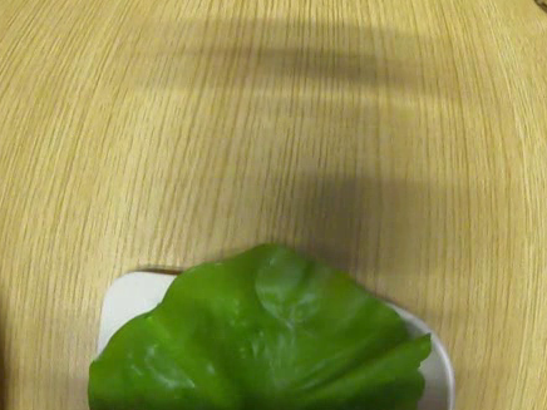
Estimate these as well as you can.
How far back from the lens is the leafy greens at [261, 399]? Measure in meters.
about 0.122 m

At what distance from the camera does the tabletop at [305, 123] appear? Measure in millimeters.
about 186 mm

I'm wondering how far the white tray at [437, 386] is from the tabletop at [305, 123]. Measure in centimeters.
about 14.3 cm

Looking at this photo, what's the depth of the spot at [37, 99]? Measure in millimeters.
about 188 mm

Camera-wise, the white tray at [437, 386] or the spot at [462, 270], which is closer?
the white tray at [437, 386]

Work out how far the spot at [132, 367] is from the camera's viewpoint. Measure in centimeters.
about 12.8 cm

